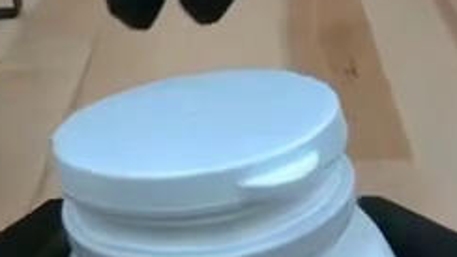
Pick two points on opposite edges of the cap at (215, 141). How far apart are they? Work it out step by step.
True size: about 3.6 cm
Edge pixels: (57, 163), (345, 124)
Size in the image = sqrt((345 - 57)^2 + (163 - 124)^2) = 291 px
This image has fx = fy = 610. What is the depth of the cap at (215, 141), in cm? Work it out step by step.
Distance = focal length * true size / size in the image = 610 * 3.6 / 291 = 7.5 cm
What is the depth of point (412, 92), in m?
0.247
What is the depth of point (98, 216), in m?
0.074
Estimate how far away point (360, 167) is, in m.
0.214
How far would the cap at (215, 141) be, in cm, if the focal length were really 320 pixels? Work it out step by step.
Distance = focal length * true size / size in the image = 320 * 3.6 / 291 = 4.0 cm
